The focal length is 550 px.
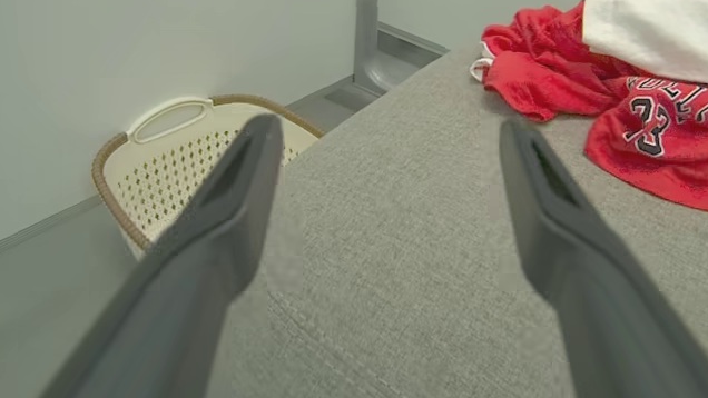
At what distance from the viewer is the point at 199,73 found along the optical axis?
68.5 centimetres

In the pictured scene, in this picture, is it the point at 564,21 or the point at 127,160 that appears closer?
the point at 564,21

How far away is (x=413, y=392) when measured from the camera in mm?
242

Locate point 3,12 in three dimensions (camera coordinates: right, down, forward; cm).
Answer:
(-32.7, -17.3, 48.9)

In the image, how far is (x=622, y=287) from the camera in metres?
0.07

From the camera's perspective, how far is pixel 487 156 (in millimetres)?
325

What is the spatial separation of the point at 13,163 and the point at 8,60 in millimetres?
118

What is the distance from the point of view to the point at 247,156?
9.4 centimetres

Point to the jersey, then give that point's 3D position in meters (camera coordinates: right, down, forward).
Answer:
[697,55], at (0.200, -0.083, 0.299)

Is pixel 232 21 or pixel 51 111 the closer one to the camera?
pixel 51 111

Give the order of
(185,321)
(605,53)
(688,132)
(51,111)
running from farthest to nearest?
(51,111) → (605,53) → (688,132) → (185,321)

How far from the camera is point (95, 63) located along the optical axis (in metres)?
0.58

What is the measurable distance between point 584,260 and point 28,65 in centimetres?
59.7

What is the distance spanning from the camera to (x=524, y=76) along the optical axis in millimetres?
351

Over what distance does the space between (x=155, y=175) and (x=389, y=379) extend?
51.6cm

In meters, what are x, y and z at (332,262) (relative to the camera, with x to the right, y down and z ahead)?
(-0.011, 0.031, 0.281)

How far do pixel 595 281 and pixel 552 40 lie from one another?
0.34 metres

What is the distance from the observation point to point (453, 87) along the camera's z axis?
1.287 feet
